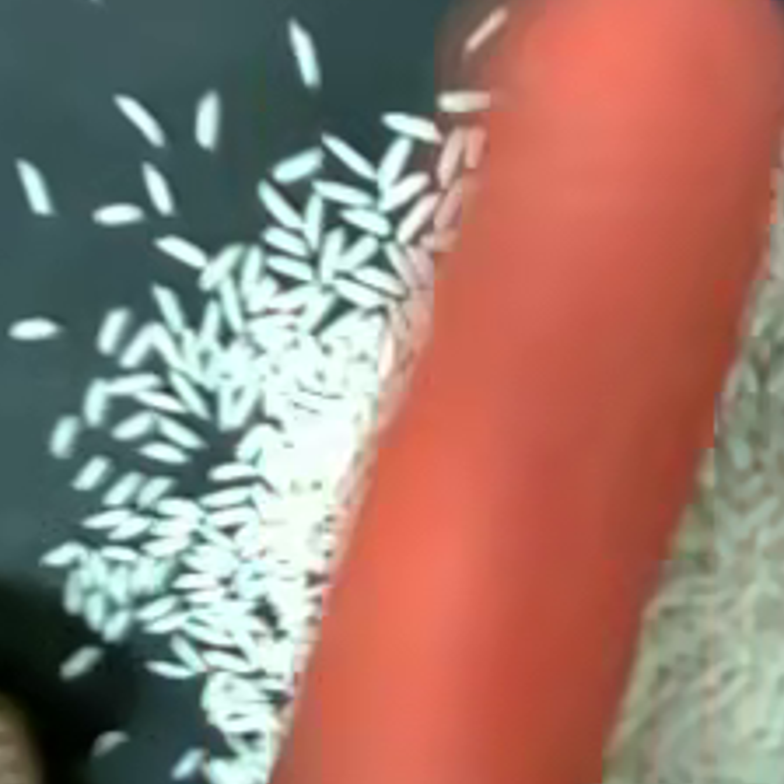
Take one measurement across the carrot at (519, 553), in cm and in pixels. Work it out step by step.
True size ≈ 3.1 cm
Opposite edges: (359, 510), (653, 590)
Apparent size = √((653 − 359)² + (590 − 510)²) = 305 px
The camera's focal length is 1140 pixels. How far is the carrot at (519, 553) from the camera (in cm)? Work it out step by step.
Distance = focal length × true size / apparent size = 1140 × 3.1 / 305 = 11.6 cm
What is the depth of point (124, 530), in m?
0.151
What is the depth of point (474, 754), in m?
0.113
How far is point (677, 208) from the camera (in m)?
0.107
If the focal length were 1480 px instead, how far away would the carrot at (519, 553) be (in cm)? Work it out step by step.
Distance = focal length × true size / apparent size = 1480 × 3.1 / 305 = 15.0 cm
